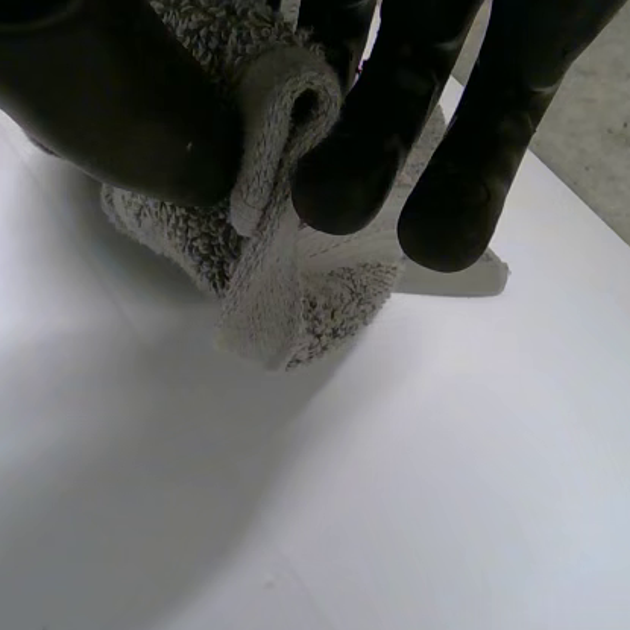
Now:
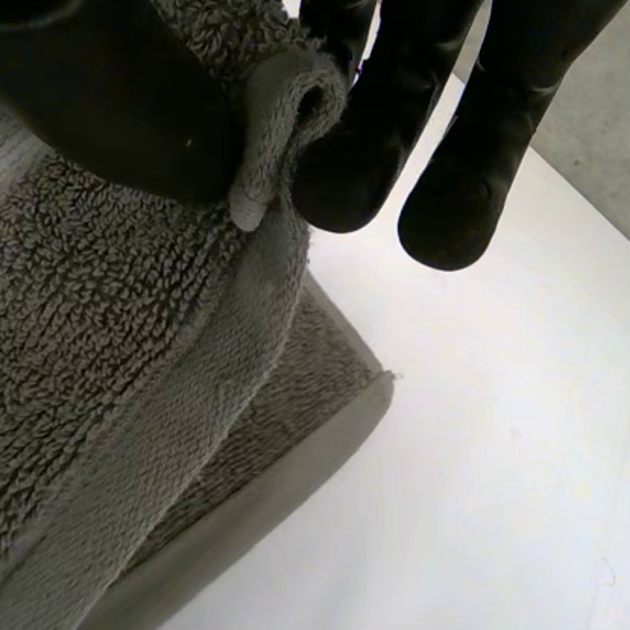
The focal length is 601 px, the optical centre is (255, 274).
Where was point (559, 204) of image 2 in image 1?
out of view
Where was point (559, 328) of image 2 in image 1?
out of view
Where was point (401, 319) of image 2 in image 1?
[605, 518]
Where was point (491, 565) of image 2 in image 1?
out of view
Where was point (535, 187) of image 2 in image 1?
out of view
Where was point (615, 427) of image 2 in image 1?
out of view
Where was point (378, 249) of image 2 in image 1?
[567, 426]
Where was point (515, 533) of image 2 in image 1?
out of view
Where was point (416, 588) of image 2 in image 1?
out of view
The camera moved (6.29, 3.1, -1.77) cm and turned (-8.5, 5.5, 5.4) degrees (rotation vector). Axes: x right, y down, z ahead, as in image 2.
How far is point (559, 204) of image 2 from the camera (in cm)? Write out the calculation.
Same point in image 1: out of view, so can't triangulate
Depth by eye ≈ 54.3 cm
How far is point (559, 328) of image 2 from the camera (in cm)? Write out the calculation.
Same point in image 1: out of view, so can't triangulate
Depth by eye ≈ 39.7 cm
